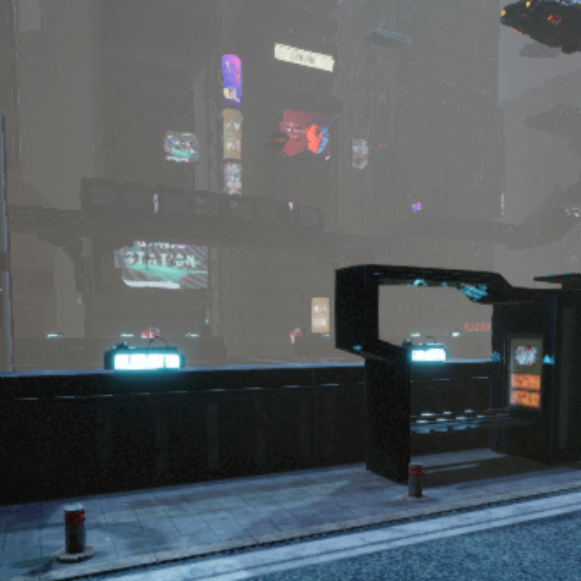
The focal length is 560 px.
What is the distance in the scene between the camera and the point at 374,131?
258ft

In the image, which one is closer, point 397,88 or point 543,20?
point 543,20

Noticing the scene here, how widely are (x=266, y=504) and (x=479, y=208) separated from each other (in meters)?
76.4

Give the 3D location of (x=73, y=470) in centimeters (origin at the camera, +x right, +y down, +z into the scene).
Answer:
(-352, 297, 908)

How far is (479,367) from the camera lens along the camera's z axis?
12.7 meters

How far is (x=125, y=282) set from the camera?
60335 mm

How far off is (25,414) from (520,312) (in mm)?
9487

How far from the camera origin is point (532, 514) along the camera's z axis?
7.74 m

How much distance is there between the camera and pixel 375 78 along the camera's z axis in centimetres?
7857

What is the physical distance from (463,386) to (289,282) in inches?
2193

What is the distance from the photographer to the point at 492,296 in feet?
36.0

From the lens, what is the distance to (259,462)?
10316mm

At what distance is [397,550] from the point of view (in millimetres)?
6541

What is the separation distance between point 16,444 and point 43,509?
3.66 ft

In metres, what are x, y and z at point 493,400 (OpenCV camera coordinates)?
(4.55, 2.47, 12.04)

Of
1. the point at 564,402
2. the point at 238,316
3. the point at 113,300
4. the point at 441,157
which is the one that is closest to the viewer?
the point at 564,402

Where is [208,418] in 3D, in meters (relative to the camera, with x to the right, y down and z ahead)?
(-1.45, 2.33, 10.01)

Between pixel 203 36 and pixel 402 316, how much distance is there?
128 ft

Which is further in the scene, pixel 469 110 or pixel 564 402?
pixel 469 110

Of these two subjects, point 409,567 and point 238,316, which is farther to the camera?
point 238,316

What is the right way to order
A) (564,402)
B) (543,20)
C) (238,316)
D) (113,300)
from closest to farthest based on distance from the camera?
(564,402)
(543,20)
(113,300)
(238,316)

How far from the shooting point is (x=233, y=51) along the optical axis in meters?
67.7

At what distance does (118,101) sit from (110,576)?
6282cm
